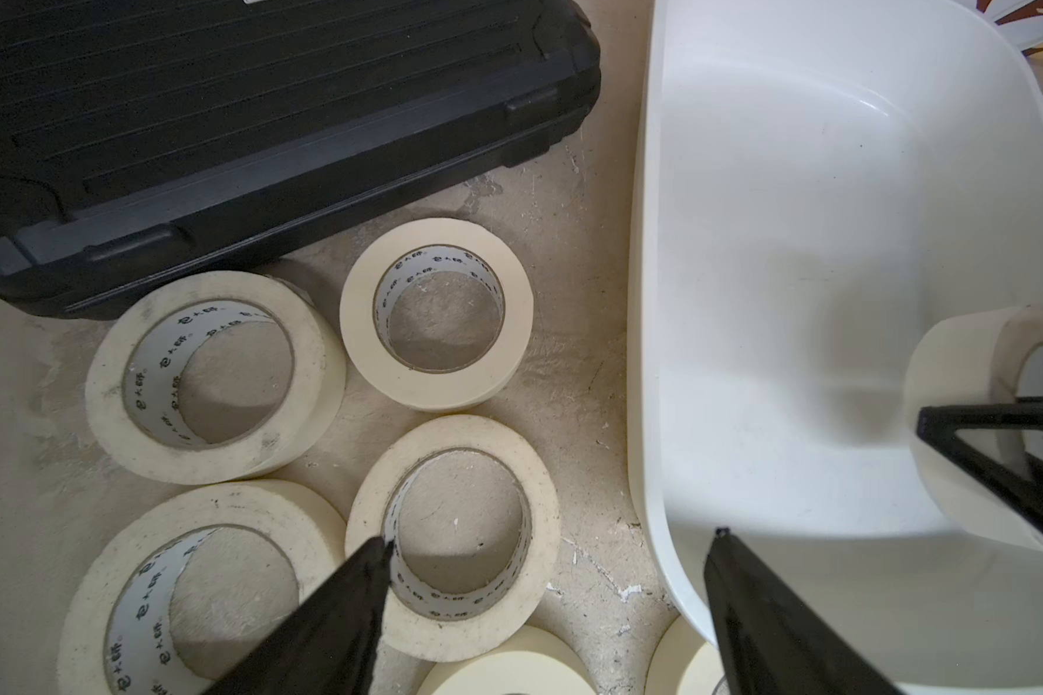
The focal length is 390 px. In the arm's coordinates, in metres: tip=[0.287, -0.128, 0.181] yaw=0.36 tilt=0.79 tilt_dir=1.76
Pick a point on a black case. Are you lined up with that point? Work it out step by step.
Black case: pixel (211, 129)
Where the gripper would land if lowered vertically: (512, 504)
Offset right in the image ≈ -0.169 m
Offset up in the image ≈ 0.180 m
Image right, in the arm's axes = (cos(yaw), sin(yaw)) = (cos(0.36), sin(0.36)) = (0.936, 0.352)
Image up, in the arm's axes = (-sin(yaw), cos(yaw)) = (-0.352, 0.936)
Move = offset right × image right + offset up × image up = -0.169 × (0.936, 0.352) + 0.180 × (-0.352, 0.936) = (-0.222, 0.109) m
New position = tip + move = (0.287, -0.128) + (-0.222, 0.109) = (0.065, -0.019) m
Length of the move = √((-0.222)² + 0.109²) = 0.247 m
Lined up (within 0.02 m)? 0.247 ≥ 0.02, so no
